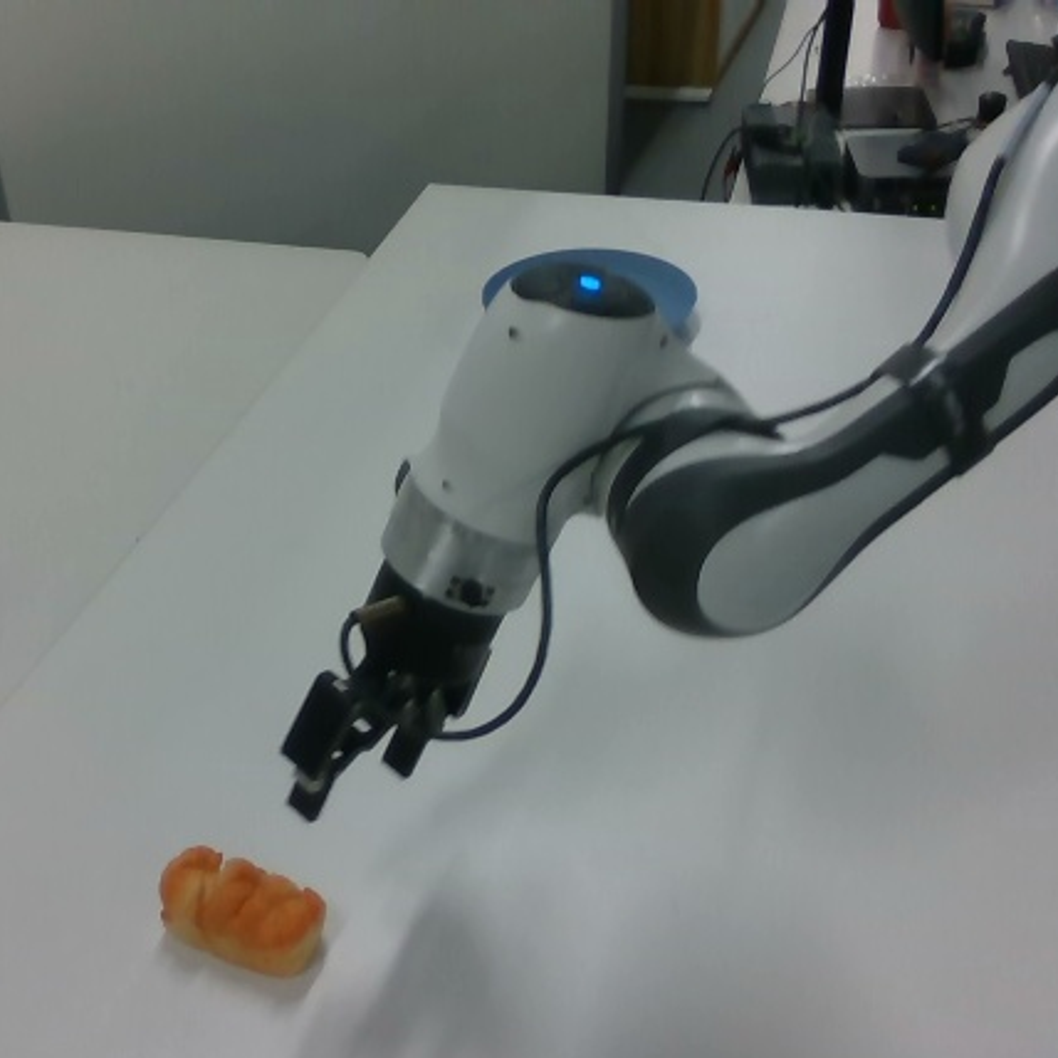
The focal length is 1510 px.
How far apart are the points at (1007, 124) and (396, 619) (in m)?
0.391
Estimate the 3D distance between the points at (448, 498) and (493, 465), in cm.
3.1
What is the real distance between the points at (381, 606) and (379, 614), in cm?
0.5
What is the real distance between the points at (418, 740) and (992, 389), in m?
0.392
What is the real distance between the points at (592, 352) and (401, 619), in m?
0.183
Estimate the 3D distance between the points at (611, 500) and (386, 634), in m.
0.144
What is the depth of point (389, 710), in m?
0.851
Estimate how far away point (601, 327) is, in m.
0.716
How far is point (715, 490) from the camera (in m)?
0.695
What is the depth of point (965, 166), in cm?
74.7
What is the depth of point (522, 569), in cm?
78.9
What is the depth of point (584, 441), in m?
0.747
